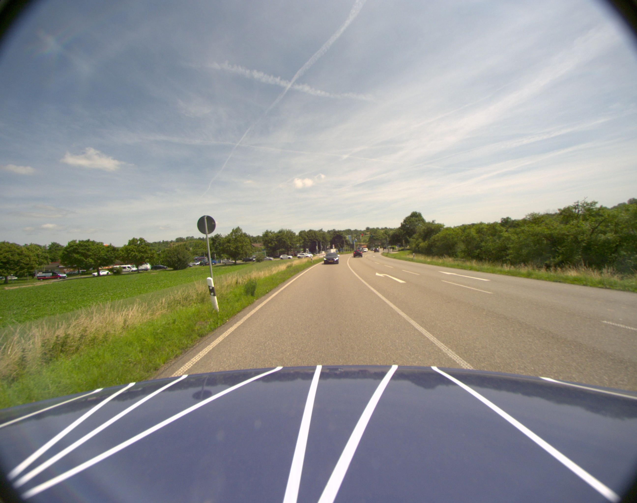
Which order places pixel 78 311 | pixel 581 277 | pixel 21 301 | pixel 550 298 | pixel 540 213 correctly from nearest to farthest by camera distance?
1. pixel 550 298
2. pixel 581 277
3. pixel 78 311
4. pixel 540 213
5. pixel 21 301

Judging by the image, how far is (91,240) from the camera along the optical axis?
185 feet

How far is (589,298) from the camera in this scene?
268 inches

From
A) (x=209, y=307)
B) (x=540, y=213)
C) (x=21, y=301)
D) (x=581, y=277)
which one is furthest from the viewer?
(x=21, y=301)

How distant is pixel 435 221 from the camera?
4643cm

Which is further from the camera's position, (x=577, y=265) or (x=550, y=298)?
(x=577, y=265)

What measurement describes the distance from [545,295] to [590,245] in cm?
1254

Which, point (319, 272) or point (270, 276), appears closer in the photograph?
point (270, 276)

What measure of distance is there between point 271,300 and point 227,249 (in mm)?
63739

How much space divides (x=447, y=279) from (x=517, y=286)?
3.02 metres

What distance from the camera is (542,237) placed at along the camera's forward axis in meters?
17.5

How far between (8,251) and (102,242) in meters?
16.2

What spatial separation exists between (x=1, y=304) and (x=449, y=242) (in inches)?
2075

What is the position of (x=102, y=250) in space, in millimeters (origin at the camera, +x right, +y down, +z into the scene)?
(-52716, -883, 54221)

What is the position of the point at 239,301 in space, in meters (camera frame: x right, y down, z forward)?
(-2.59, 1.54, 7.27)

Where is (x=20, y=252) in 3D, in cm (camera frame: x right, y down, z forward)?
(-6961, -41, 5196)

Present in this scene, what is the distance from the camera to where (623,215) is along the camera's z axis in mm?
13753

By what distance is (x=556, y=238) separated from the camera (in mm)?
16484

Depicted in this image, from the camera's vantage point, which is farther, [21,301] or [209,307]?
[21,301]

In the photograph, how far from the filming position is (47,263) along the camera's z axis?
71.1 meters

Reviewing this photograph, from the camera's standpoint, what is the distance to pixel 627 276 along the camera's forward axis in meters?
12.4

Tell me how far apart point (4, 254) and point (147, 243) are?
26.8 metres

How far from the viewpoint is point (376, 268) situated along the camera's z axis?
19.6 meters
